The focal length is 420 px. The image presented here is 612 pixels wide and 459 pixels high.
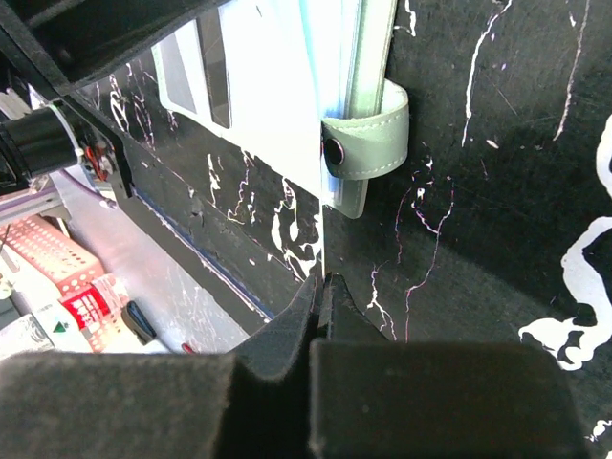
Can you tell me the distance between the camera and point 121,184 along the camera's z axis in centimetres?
42.5

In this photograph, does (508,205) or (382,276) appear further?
(382,276)

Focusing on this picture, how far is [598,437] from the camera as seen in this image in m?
0.144

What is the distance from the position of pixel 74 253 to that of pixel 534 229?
2.695ft

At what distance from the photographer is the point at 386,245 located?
0.607ft

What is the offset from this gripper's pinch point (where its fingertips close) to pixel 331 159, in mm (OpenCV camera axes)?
(3, -45, 4)

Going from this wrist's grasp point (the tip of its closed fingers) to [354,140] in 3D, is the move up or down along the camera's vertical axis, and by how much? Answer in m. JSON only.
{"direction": "up", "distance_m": 0.050}

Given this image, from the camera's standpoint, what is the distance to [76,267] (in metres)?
0.746

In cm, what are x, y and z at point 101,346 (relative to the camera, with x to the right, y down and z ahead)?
(-38.6, 22.4, 82.3)

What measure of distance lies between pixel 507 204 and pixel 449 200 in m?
0.022

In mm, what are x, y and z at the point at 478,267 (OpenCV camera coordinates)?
(66, 14, 152)

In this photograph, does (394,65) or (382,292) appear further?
(382,292)

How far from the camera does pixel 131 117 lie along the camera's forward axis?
34.2 centimetres

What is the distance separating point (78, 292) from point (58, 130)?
0.363 metres

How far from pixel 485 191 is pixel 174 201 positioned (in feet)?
0.925

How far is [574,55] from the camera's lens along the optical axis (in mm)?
99

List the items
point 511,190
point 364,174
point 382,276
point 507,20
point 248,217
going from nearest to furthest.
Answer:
point 507,20 < point 511,190 < point 364,174 < point 382,276 < point 248,217

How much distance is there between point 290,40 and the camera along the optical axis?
16.3 centimetres

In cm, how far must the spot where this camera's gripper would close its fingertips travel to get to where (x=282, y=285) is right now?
13.7

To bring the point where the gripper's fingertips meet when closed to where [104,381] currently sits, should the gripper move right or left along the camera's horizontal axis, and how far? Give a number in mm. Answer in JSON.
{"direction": "left", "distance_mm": 22}

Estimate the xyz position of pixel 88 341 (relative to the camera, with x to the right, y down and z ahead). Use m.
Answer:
(-0.380, 0.198, 0.762)

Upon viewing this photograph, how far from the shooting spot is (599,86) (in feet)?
0.322

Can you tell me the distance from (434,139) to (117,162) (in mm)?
343

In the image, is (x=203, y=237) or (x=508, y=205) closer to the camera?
(x=508, y=205)

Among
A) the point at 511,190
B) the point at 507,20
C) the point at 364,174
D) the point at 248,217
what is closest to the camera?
the point at 507,20

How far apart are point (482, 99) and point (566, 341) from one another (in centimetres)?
8.9

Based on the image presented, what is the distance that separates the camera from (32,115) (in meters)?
0.430
